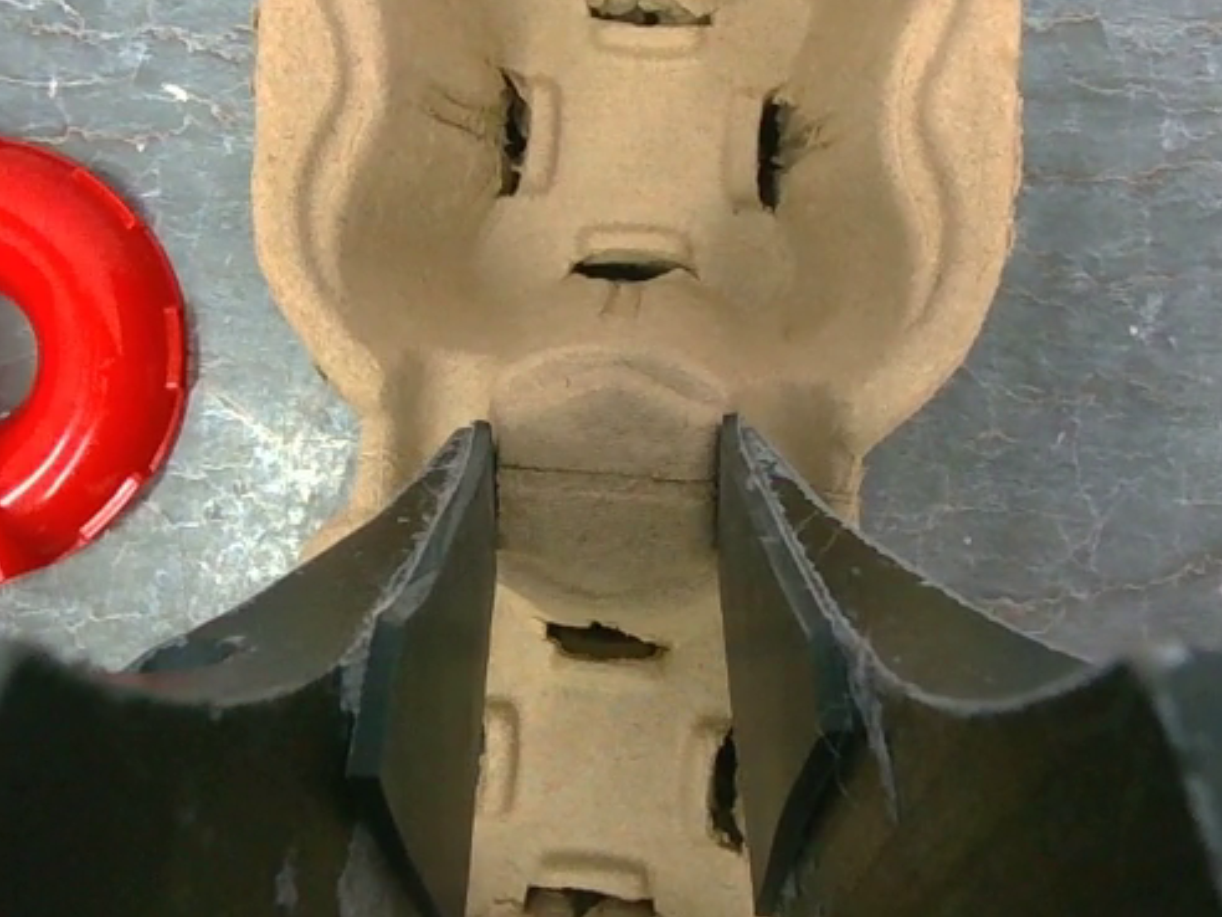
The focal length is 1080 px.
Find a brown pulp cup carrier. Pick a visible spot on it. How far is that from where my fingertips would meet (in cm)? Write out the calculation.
Where the fingertips would meet: pixel (609, 450), depth ≈ 15.0 cm
Brown pulp cup carrier: pixel (637, 152), depth ≈ 18.6 cm
Ahead = object depth - fingertip depth = 18.6 - 15.0 = 3.6 cm
Right of the fingertips ≈ 0.4 cm
Down from the fingertips ≈ -4.7 cm
Distance = √(ahead² + right² + down²) = √(3.6² + 0.4² + (-4.7)²) = 5.9 cm
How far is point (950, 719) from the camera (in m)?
0.044
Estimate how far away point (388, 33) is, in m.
0.152
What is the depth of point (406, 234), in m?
0.163
